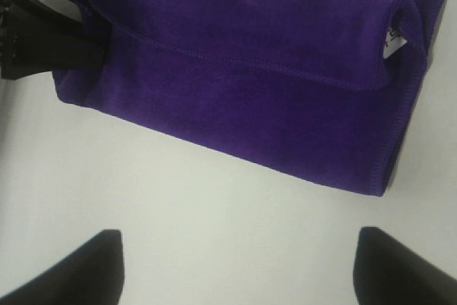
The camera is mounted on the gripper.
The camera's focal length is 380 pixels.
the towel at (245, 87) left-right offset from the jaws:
0.9 centimetres right
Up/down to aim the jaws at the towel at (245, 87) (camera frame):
up
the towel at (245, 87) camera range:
28.5 centimetres
